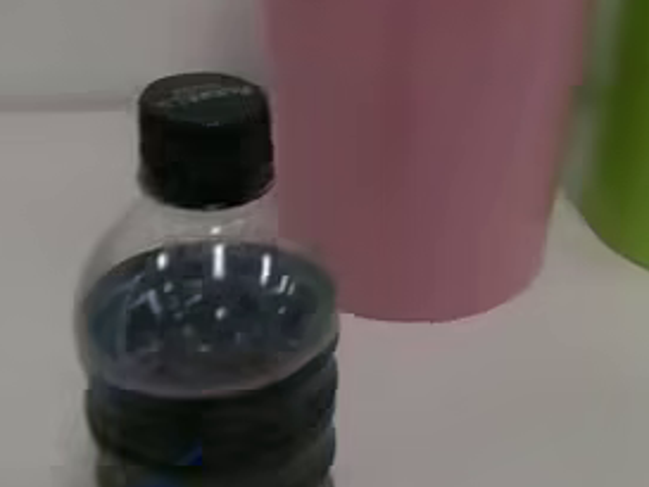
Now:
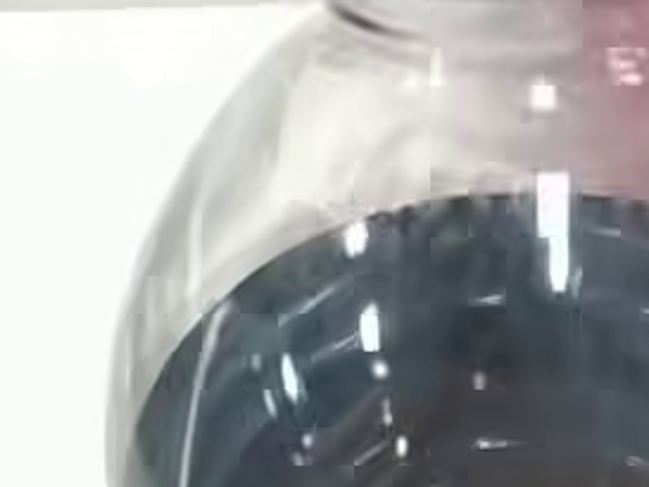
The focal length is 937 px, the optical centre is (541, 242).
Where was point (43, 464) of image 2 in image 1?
out of view
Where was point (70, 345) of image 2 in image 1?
out of view
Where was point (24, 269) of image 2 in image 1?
out of view
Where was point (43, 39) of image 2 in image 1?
out of view
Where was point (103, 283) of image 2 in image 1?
out of view
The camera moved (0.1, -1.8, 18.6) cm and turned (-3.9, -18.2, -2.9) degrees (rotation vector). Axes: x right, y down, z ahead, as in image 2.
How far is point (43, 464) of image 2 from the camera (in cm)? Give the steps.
Same point in image 1: out of view, so can't triangulate
Estimated depth ≈ 22.6 cm
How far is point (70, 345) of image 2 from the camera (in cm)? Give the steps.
Same point in image 1: out of view, so can't triangulate
Estimated depth ≈ 26.1 cm
